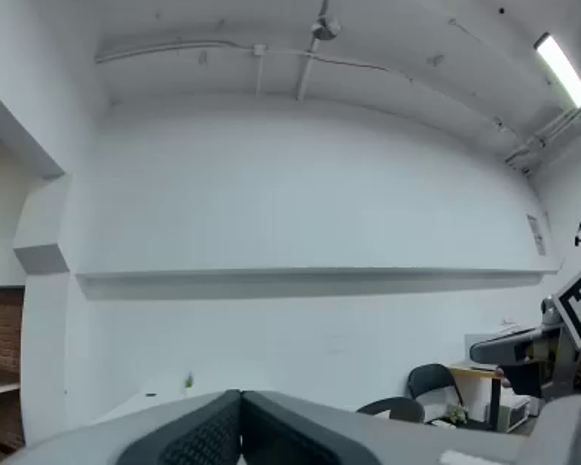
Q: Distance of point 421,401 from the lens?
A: 1.29 meters.
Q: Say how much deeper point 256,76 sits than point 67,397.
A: 1.14 meters.
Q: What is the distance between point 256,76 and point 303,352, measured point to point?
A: 2.17 meters.
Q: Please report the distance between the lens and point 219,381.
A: 1.09 meters.
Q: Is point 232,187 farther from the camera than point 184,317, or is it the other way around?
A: Point 232,187.
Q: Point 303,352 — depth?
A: 1.29 meters.
